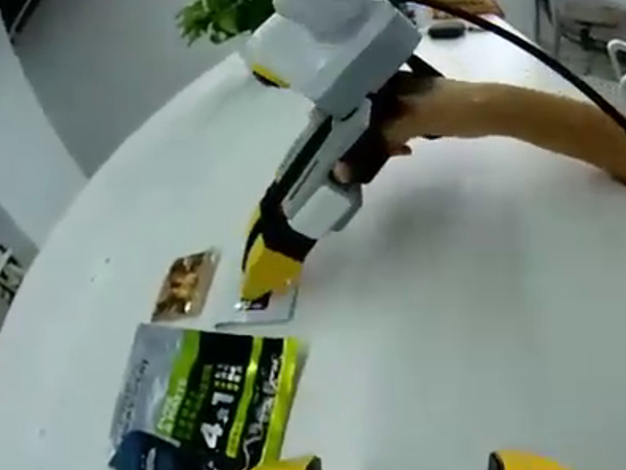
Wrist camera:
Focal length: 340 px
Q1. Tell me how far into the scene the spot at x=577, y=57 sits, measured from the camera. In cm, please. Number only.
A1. 127.0

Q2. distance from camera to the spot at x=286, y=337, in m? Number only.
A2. 0.197

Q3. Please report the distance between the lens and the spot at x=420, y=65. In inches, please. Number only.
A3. 7.6

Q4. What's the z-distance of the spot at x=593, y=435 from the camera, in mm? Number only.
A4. 90

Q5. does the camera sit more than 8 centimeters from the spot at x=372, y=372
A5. Yes

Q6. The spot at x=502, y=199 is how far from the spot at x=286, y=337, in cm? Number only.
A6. 17.4

